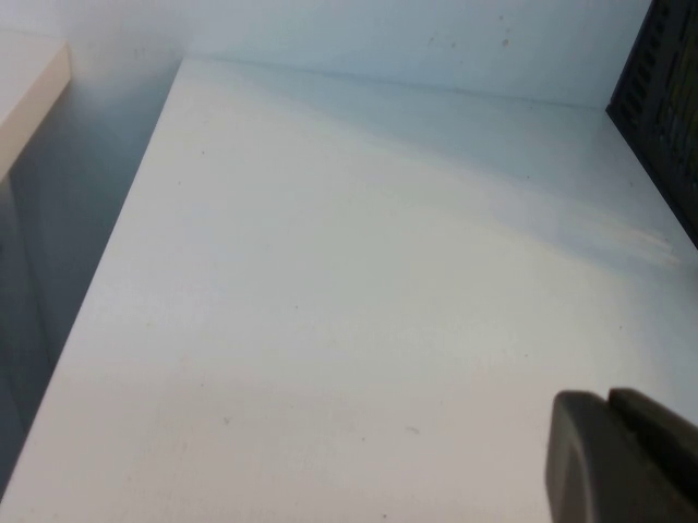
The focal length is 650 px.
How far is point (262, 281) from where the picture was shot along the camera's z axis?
1.161ft

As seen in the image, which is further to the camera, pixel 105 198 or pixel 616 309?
pixel 105 198

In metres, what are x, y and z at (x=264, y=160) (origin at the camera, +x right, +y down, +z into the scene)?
(-0.059, -0.071, 0.451)

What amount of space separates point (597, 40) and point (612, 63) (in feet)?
0.091

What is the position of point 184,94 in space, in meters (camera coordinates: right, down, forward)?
(-0.128, -0.132, 0.509)

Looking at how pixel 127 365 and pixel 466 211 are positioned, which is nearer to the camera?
pixel 127 365

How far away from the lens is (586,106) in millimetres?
604

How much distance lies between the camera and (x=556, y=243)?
0.425 meters

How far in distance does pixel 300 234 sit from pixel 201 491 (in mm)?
175

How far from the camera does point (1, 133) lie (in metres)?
0.446

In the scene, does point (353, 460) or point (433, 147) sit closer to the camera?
point (353, 460)

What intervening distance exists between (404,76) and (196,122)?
0.202m

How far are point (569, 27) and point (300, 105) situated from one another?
239 millimetres

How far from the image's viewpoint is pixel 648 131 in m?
0.528

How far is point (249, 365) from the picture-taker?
0.307 meters

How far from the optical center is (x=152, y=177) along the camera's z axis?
0.416 metres

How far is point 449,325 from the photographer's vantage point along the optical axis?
0.350 meters
